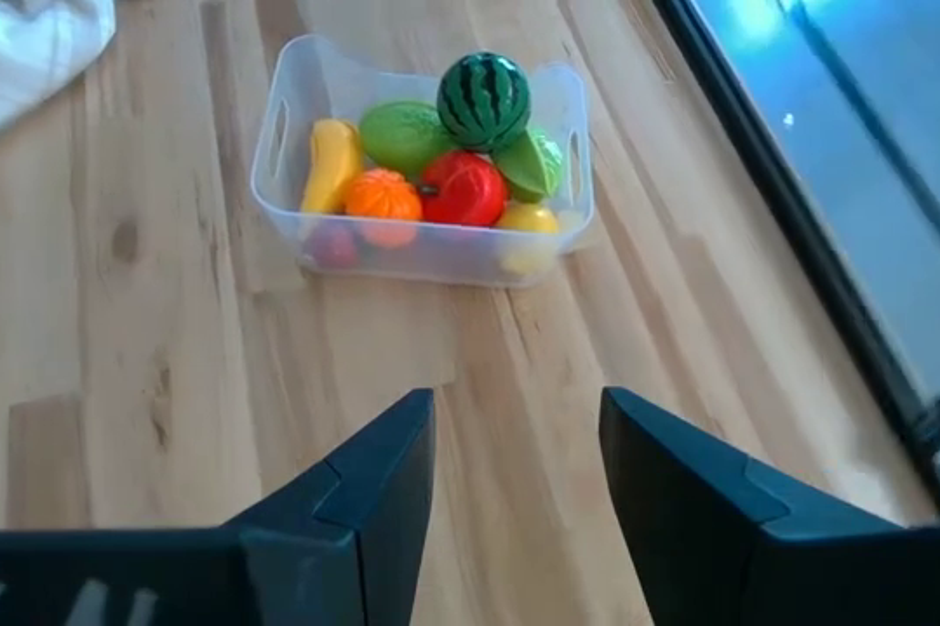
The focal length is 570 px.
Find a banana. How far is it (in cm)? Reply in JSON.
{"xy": [335, 141], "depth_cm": 38.5}
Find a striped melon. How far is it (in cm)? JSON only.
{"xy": [483, 89], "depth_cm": 35.2}
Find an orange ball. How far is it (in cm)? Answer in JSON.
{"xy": [382, 197], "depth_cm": 36.5}
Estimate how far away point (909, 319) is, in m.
1.443
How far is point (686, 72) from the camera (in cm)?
51.9
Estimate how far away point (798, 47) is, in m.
1.889
